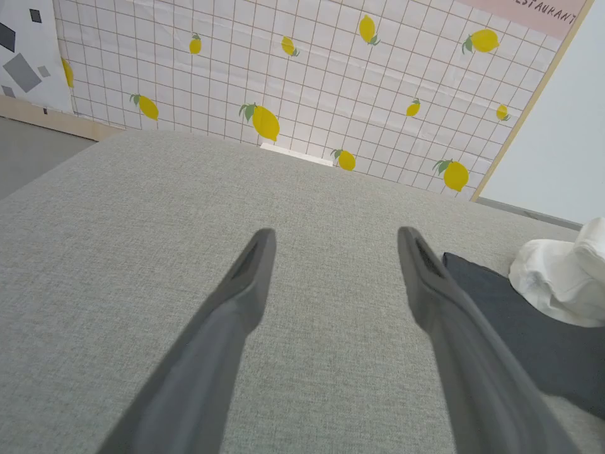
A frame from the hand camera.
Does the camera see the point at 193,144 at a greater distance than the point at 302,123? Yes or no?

no

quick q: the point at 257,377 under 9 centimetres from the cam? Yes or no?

no

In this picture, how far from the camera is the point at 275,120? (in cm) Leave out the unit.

88.2

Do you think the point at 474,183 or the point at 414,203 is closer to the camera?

point at 414,203

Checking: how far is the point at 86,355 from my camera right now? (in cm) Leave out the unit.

16.8

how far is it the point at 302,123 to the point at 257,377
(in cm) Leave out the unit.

79.9

